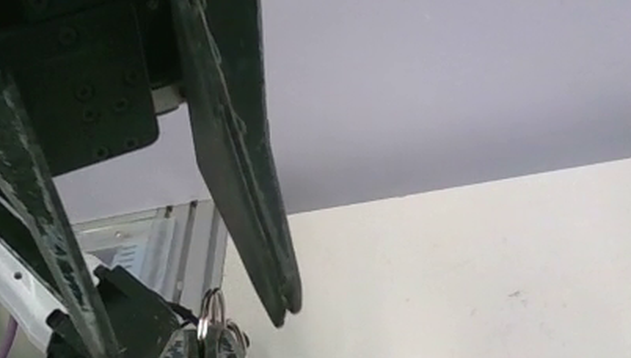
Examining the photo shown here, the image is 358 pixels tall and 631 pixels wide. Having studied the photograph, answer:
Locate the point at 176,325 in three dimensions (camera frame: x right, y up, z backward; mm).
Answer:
(-97, -102, -459)

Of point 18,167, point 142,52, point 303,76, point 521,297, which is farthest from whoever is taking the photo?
point 303,76

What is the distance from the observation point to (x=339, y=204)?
768 millimetres

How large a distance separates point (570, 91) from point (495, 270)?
0.213 m

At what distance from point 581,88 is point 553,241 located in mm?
170

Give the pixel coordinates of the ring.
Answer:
(209, 308)

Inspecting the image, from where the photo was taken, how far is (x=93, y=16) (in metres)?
0.178

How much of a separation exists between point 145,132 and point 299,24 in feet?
1.585

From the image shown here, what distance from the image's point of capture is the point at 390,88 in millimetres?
702

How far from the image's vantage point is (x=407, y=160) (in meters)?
0.744

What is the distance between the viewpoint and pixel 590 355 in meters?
0.514

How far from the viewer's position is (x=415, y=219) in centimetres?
67.7

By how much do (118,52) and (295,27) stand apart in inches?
19.53

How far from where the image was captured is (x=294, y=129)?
72.4 cm

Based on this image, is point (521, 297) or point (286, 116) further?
point (286, 116)

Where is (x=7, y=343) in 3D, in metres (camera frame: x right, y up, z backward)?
(-0.300, -0.158, -0.612)

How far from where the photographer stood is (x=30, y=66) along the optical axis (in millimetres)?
176

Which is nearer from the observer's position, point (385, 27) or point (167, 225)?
point (385, 27)
